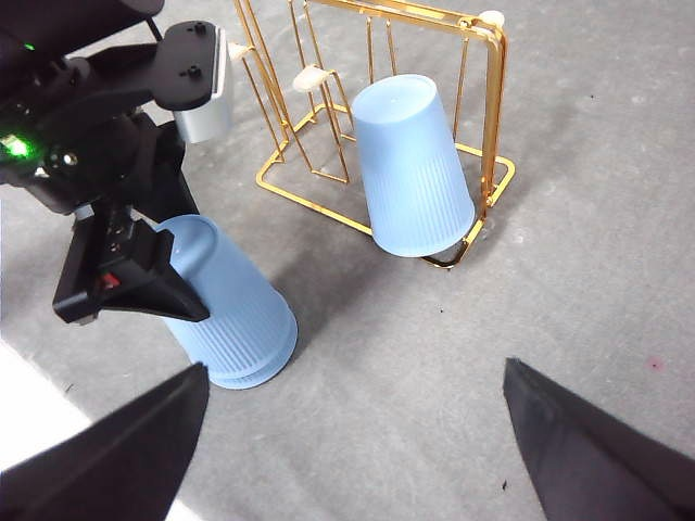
Query: Does the TCP fall short of the light blue ribbed cup near (420,206) after 30cm along its heading?
(1) Yes
(2) No
Result: (2) No
Query: My fingers vs the light blue ribbed cup near (420,206): how far apart, left to right?
(1) right 4.3cm
(2) left 4.3cm
Result: (1) right 4.3cm
